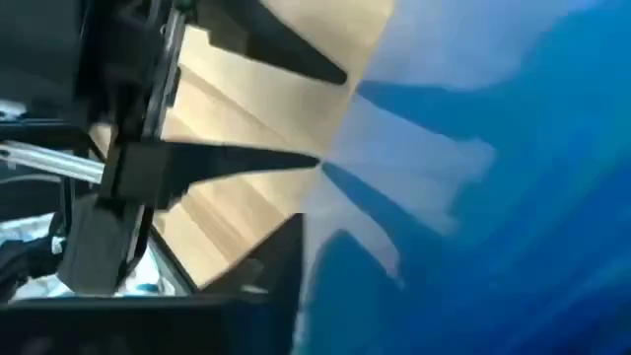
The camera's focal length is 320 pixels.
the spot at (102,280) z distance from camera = 13.6 cm.
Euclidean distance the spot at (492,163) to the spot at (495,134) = 1.3 cm.
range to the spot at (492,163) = 13.6 cm.
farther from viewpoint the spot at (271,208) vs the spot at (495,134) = The spot at (271,208).
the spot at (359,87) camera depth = 16.1 cm.
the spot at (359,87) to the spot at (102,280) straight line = 14.7 cm.
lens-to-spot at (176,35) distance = 14.6 cm.
